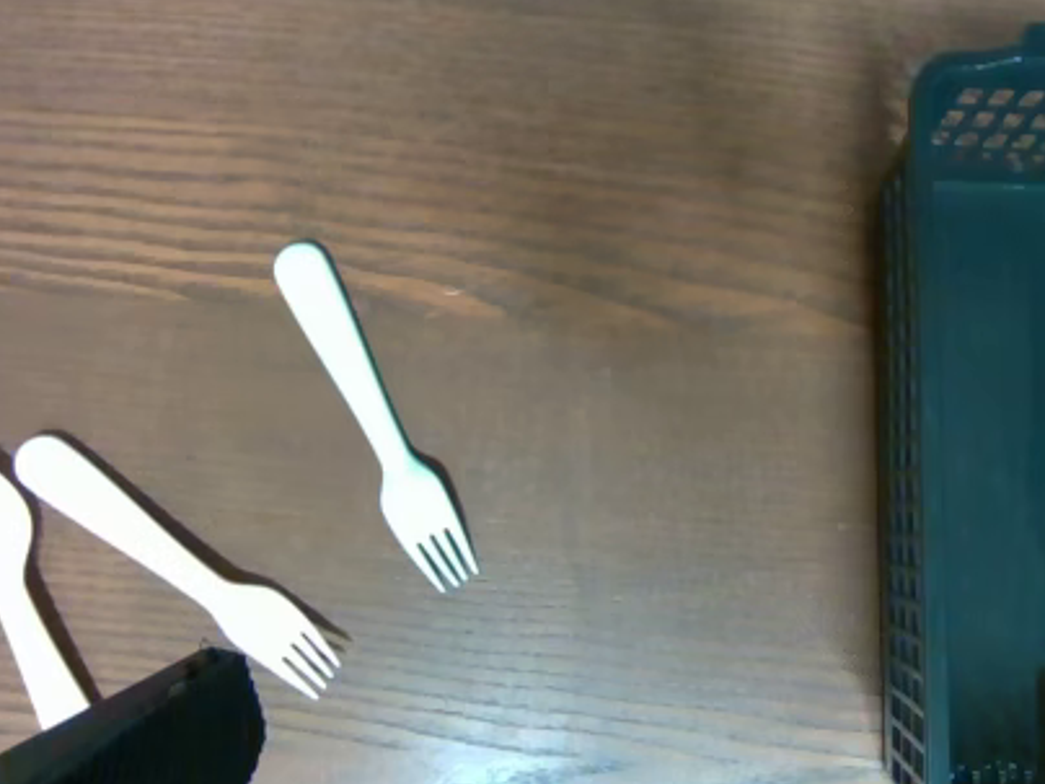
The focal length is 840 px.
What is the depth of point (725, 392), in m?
0.36
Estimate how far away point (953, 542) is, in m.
0.36
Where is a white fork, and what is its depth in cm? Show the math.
Position in the image: (415, 500)
Edges: (287, 246), (457, 586)
Size in the image = sqrt((457 - 287)**2 + (586 - 246)**2) = 380 px
Physical size ~ 16.2 cm
Depth = focal length * physical size / size in the image = 840 * 16.2 / 380 = 35.8 cm
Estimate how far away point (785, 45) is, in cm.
38.4
